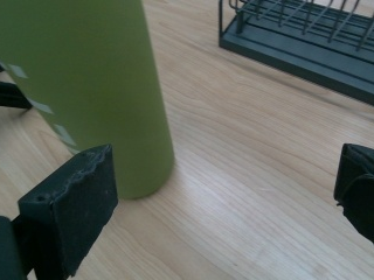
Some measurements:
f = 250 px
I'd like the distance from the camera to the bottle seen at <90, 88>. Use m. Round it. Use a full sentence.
Looking through the camera, the bottle seen at <90, 88> is about 0.12 m away.
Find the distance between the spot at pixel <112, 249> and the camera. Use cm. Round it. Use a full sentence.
In camera coordinates, the spot at pixel <112, 249> has a depth of 19 cm.
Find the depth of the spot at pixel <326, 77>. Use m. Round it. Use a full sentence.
The camera sees the spot at pixel <326, 77> at a depth of 0.26 m.
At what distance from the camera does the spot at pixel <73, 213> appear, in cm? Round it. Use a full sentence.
From where the picture was taken, the spot at pixel <73, 213> is about 7 cm away.
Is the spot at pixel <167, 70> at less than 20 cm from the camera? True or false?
false
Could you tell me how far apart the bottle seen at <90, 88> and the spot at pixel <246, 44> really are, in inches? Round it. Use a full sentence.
The distance from the bottle seen at <90, 88> to the spot at pixel <246, 44> is 9 in.
